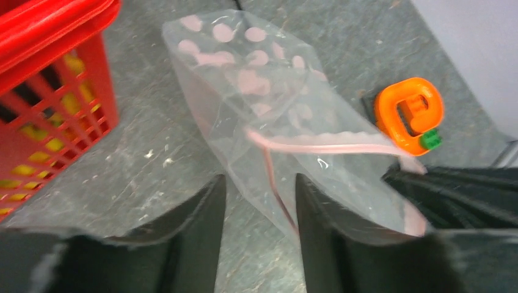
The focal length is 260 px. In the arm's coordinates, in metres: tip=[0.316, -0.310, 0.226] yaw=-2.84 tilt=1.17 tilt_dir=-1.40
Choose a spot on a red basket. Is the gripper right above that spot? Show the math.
Red basket: at (58, 108)
Where the gripper would land: (214, 202)
Offset right in the image ≈ -0.129 m
Offset up in the image ≈ 0.055 m
Image right, in the arm's axes = (cos(yaw), sin(yaw)) = (cos(-2.84), sin(-2.84)) = (-0.955, -0.297)
Image up, in the arm's axes = (-sin(yaw), cos(yaw)) = (0.297, -0.955)
Move = offset right × image right + offset up × image up = -0.129 × (-0.955, -0.297) + 0.055 × (0.297, -0.955) = (0.140, -0.014) m
Goal = tip + move = (0.316, -0.310) + (0.140, -0.014) = (0.456, -0.324) m
Distance to move = √(0.140² + (-0.014)²) = 0.141 m
Lined up (within 0.02 m)? 0.141 ≥ 0.02, so no
